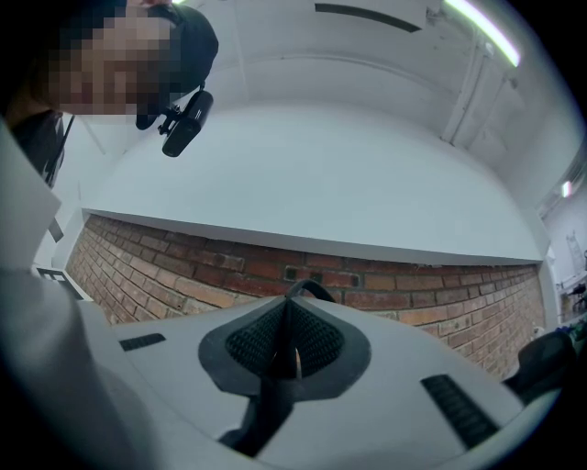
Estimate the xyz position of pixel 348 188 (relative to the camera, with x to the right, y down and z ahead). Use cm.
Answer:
(16.7, -12.4, 38.6)

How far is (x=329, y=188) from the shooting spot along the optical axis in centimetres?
38.6

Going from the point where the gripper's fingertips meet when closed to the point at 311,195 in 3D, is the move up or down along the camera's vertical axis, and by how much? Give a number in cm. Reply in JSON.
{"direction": "up", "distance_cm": 15.0}

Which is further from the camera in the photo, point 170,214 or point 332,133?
point 332,133

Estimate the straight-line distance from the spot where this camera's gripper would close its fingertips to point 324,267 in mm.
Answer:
324

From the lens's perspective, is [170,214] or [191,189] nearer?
[170,214]

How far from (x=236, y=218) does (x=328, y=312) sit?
0.321 metres

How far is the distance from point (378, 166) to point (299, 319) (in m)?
0.576

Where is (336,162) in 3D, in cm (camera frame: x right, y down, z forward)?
(16.0, -24.2, 45.7)

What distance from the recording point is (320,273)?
0.399 metres

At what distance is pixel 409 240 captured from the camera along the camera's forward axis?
0.954ft

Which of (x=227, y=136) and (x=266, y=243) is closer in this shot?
(x=266, y=243)

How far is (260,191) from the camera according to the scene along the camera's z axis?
0.389 m

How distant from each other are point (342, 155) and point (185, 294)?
744mm

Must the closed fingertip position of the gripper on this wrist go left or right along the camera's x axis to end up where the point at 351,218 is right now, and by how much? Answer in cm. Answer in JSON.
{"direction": "right", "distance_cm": 15.8}

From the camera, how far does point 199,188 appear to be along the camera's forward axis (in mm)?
415

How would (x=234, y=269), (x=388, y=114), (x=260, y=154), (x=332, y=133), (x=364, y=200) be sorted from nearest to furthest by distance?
(x=364, y=200) → (x=234, y=269) → (x=260, y=154) → (x=332, y=133) → (x=388, y=114)

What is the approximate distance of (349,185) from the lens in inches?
15.42

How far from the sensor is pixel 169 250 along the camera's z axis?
0.445m

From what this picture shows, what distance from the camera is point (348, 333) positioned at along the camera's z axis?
0.056 m

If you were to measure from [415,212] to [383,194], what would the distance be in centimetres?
11.6

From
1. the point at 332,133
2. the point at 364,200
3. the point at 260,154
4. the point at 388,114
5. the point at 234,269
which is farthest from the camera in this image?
the point at 388,114

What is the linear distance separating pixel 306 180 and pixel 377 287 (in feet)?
1.287

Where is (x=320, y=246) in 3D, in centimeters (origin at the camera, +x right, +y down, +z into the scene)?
(7.2, 4.0, 33.8)

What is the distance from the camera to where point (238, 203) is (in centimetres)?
36.7

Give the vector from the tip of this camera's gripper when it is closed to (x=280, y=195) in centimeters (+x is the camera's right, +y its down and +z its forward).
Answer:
(-2.4, -14.8, 26.9)

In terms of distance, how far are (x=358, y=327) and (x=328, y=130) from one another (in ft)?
2.679
